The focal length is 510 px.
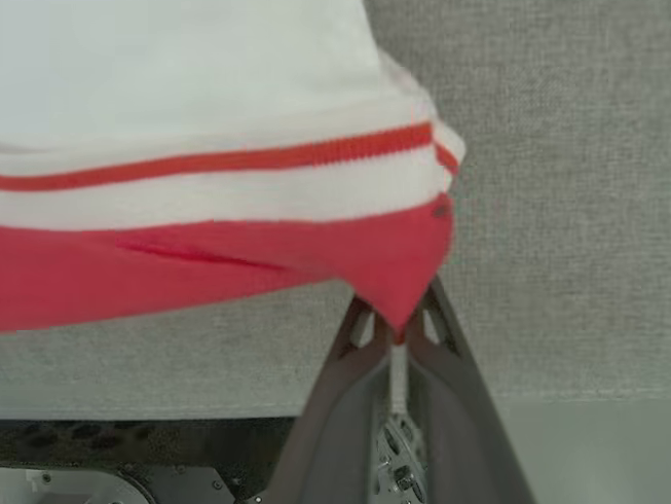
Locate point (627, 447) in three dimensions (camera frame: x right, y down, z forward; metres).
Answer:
(0.300, 0.202, 0.500)

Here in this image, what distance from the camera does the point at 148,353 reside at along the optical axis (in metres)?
0.173

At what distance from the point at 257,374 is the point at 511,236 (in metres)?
0.093

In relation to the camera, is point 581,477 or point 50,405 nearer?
point 50,405

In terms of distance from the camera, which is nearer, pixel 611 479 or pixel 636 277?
pixel 636 277

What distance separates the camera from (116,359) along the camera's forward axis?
17.6 centimetres

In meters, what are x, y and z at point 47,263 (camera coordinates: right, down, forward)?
(-0.081, 0.003, 0.150)

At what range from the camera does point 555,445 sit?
1.675 feet

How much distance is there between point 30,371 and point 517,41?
0.187m

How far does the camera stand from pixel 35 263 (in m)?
0.150

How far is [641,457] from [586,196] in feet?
1.620

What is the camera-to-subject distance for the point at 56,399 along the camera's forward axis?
0.614 feet

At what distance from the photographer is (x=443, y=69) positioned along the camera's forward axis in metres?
0.130

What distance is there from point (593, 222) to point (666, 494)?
52.6 centimetres

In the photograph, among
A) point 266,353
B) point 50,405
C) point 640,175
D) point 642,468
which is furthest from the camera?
point 642,468

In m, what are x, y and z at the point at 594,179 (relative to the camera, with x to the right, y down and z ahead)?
(0.072, -0.020, 0.136)

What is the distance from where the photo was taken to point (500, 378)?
165 millimetres

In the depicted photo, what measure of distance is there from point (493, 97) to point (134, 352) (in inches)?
5.41

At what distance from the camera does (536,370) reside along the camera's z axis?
0.161 metres

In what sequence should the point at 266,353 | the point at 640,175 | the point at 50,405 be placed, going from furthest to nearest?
the point at 50,405 > the point at 266,353 > the point at 640,175

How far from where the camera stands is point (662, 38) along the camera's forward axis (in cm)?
12.3

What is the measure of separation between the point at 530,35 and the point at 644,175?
0.051 m

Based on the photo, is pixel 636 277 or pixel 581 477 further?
pixel 581 477
